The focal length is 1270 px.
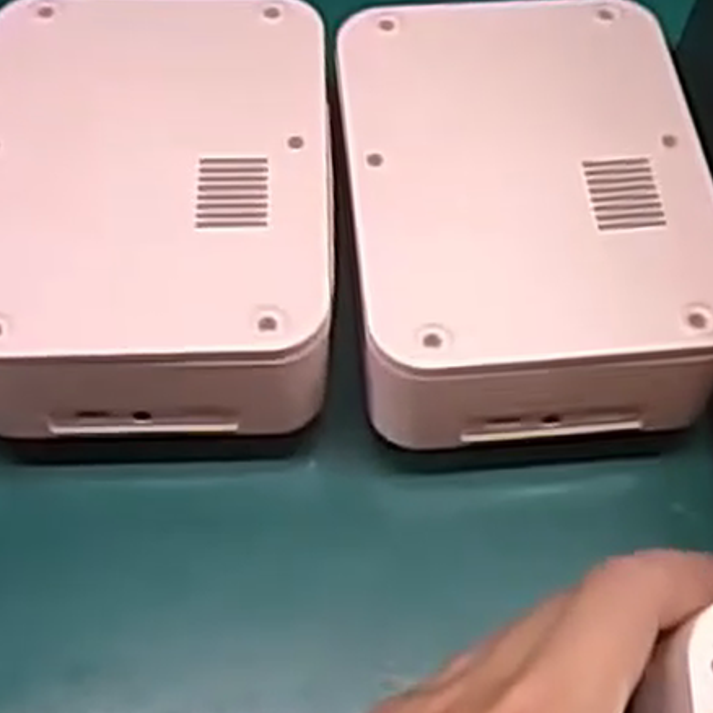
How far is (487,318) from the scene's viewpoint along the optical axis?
0.317m

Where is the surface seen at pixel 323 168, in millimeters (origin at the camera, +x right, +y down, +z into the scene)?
(-9, -51, 341)

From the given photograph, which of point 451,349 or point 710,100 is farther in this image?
point 710,100

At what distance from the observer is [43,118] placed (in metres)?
0.347

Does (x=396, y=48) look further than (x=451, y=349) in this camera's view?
Yes

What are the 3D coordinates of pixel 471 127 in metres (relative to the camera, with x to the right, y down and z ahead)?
(0.032, -0.063, 0.346)

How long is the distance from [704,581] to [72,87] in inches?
8.38

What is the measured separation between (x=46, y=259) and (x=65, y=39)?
3.02 inches

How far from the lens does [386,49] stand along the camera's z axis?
362mm

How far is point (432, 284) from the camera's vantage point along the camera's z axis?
321 mm

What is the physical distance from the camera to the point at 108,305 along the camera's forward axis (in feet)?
1.045

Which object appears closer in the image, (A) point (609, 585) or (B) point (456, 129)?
(A) point (609, 585)

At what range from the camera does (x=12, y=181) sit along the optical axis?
33.6cm

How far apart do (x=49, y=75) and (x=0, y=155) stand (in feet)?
0.098

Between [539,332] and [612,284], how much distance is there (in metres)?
0.025

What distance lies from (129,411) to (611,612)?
0.135 meters

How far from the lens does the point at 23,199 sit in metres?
0.333

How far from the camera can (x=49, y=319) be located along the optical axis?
1.037ft

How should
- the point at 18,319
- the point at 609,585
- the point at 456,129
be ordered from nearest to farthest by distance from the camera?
the point at 609,585, the point at 18,319, the point at 456,129

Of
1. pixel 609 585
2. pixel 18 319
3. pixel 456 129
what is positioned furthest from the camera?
pixel 456 129

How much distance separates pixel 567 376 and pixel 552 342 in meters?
0.018

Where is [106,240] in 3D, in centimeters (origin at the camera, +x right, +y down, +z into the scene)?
(-6.5, -3.0, 32.8)

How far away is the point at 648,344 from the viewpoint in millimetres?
314
